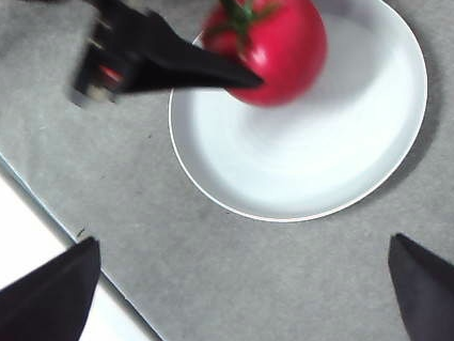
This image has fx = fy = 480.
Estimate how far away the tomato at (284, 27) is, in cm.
30.1
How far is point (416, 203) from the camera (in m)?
0.307
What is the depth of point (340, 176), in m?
0.325
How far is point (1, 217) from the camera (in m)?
0.408
